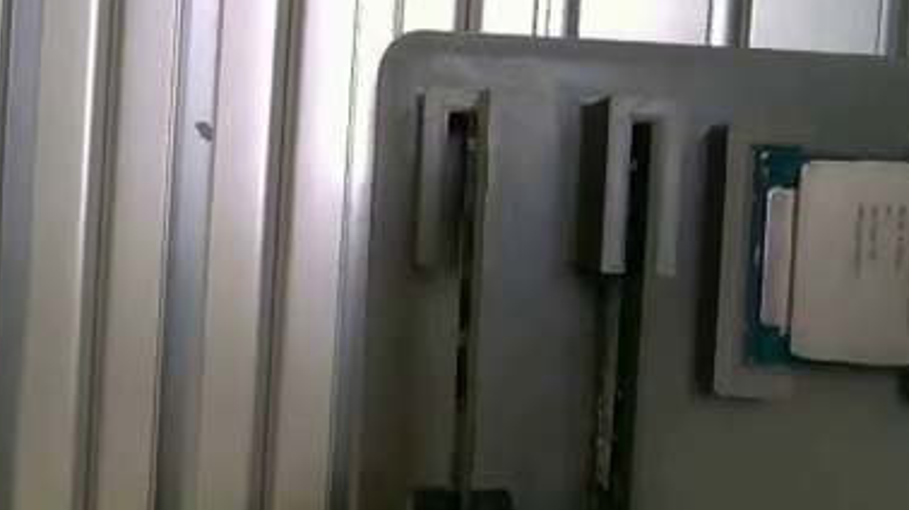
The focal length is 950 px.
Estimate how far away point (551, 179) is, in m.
0.209
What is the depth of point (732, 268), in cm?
19.9
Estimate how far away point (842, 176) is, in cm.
19.6
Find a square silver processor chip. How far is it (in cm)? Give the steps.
Pixel: (881, 227)
Edge pixels: (875, 365), (887, 161)
Size in the image = sqrt((887 - 875)^2 + (365 - 161)^2) = 204 px
Physical size: about 4.3 cm
Distance = focal length * physical size / size in the image = 950 * 4.3 / 204 = 20.0 cm
